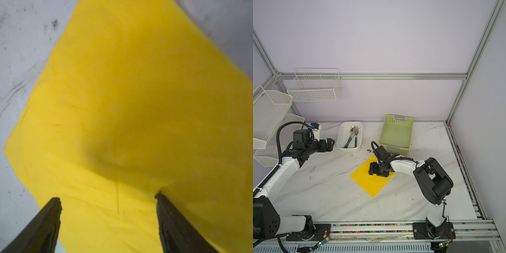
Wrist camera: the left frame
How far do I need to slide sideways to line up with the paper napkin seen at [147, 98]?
0.025 m to the right.
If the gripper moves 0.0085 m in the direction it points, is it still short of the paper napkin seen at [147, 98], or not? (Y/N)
Y.
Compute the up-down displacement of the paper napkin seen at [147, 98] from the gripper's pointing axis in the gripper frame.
0.062 m up.
